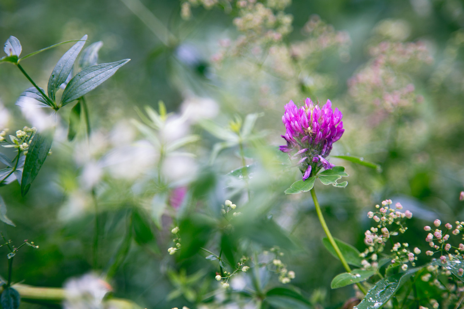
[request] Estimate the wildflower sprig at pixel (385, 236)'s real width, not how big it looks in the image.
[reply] 2.1 cm
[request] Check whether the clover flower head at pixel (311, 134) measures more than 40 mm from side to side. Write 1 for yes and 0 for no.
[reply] 0
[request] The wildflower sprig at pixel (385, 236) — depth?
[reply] 12.1 cm
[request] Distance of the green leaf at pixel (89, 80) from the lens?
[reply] 12.5 cm
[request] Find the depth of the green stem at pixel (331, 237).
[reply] 12.8 cm
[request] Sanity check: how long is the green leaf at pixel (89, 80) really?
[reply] 3.1 cm
